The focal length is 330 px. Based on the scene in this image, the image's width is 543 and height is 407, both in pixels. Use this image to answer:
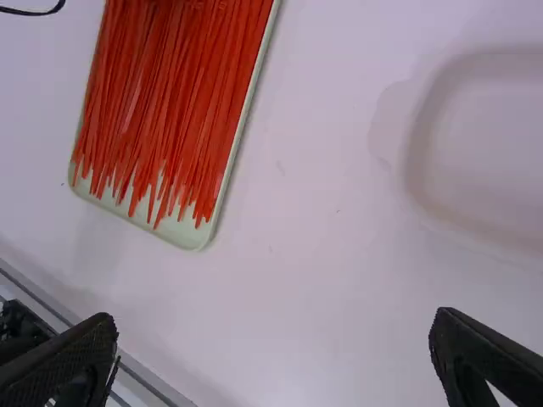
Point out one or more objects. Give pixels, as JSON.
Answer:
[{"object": "cable ties", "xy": [170, 93]}]

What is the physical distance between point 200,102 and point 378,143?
21.1cm

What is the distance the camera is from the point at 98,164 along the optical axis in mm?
451

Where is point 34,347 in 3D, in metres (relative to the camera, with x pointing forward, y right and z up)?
(0.415, -0.300, -0.176)

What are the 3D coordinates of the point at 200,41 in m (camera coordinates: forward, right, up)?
(0.369, -0.080, 0.186)

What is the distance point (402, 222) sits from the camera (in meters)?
0.282

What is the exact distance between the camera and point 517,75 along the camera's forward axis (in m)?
0.242

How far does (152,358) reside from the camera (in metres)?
0.408

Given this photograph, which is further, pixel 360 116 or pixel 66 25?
pixel 66 25

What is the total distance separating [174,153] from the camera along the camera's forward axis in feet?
1.281

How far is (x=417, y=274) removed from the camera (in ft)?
0.906

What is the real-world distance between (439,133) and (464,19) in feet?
0.303

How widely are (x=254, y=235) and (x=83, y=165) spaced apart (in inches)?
11.34

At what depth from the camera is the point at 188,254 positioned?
384 mm

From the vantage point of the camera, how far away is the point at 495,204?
0.819 ft

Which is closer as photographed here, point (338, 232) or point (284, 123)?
point (338, 232)

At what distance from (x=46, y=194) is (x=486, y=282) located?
58.2cm

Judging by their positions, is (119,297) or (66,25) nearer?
(119,297)
